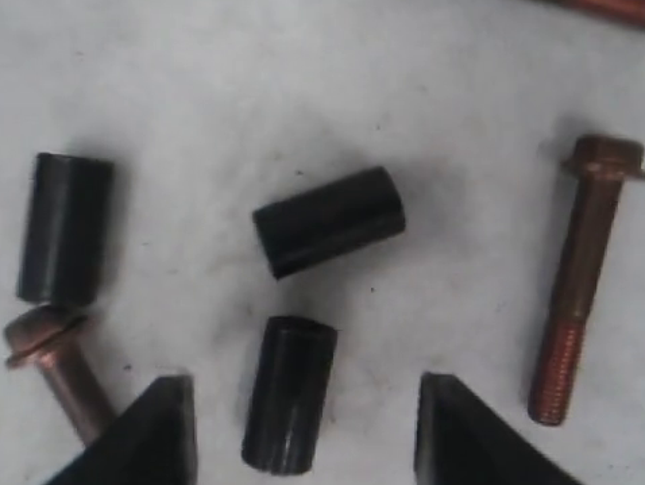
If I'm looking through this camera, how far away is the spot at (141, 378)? 17.3 centimetres
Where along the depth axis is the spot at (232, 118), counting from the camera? 17.2 centimetres
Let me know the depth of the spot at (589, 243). 17.4 centimetres
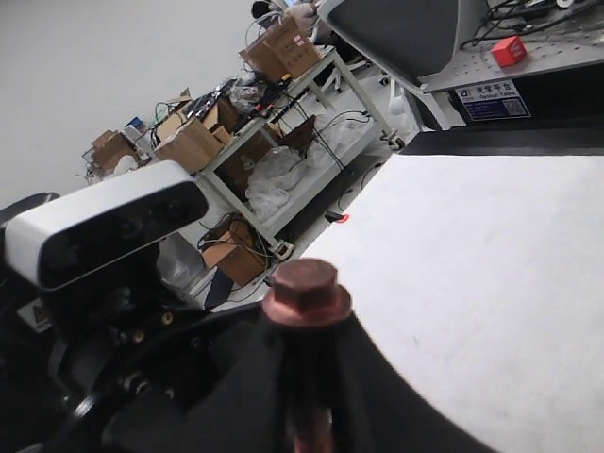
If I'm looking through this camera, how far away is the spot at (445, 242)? 56.2 centimetres
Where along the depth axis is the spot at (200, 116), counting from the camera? 216.2 centimetres
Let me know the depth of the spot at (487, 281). 47.5 centimetres
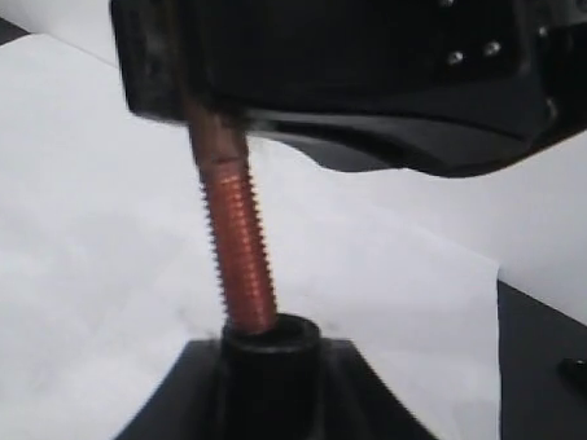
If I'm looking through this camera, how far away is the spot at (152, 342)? 41.5 centimetres
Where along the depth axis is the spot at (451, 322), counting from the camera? 56.3 centimetres
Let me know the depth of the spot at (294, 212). 60.3 centimetres
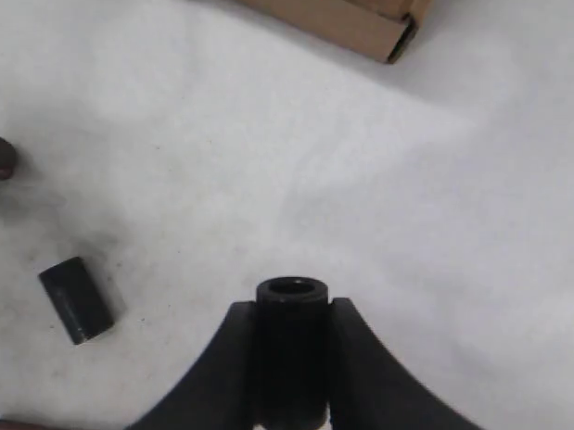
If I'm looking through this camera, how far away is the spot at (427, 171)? 20.7 centimetres
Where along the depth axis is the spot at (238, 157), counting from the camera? 21.1 centimetres
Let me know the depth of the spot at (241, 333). 9.5 centimetres
